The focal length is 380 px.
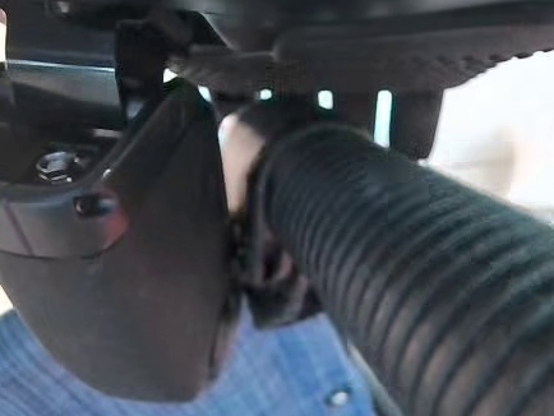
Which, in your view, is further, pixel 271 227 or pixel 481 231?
pixel 271 227

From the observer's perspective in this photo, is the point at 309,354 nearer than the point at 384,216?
No

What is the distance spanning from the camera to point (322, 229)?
0.068 metres

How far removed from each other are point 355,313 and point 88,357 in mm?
51

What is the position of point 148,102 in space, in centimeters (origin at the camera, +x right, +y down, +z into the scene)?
(-2.0, -1.7, 6.3)

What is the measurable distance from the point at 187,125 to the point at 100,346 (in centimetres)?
4.3

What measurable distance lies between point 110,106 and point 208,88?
0.095 feet

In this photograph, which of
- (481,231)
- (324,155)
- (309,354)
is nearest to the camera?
(481,231)

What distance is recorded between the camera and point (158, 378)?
81 millimetres

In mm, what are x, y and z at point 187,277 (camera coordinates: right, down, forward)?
(-17, 13, 75)

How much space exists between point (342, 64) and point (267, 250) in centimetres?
4.1

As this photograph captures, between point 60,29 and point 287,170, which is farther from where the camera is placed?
point 287,170

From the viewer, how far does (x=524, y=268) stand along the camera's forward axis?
4.9 cm

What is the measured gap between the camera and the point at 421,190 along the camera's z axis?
0.064 m

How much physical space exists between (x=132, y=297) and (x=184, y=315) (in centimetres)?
1.4

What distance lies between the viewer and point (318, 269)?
0.069m

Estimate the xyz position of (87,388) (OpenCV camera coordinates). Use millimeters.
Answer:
(-61, 59, 129)

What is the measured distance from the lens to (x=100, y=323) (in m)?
0.069

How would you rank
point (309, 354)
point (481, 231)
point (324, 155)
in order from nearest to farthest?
point (481, 231) → point (324, 155) → point (309, 354)

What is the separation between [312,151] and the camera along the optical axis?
80 mm

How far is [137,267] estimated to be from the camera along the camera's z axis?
0.066 meters

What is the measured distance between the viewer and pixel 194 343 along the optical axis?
0.274 feet
